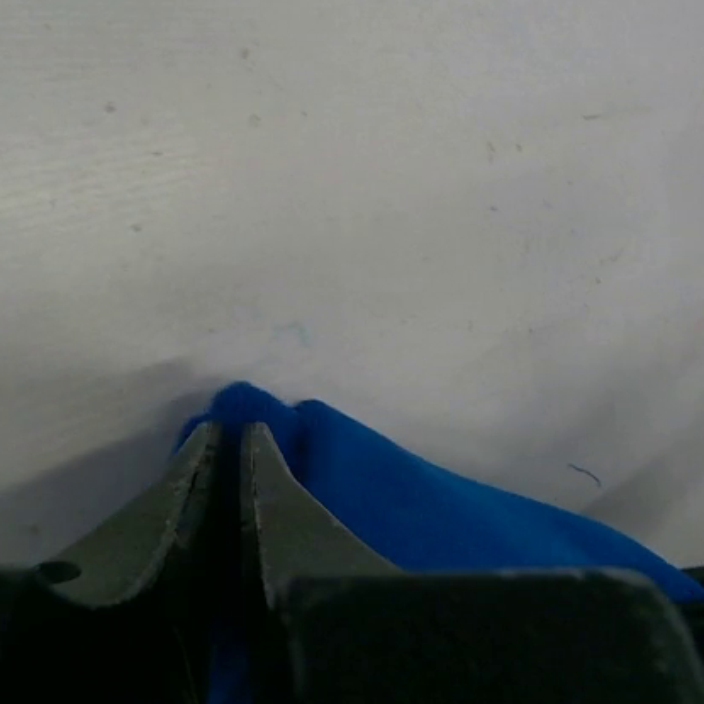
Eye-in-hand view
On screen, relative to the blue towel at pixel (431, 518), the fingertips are higher.
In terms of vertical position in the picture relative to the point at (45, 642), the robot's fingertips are further up.
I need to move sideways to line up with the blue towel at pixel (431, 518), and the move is 49 mm right.
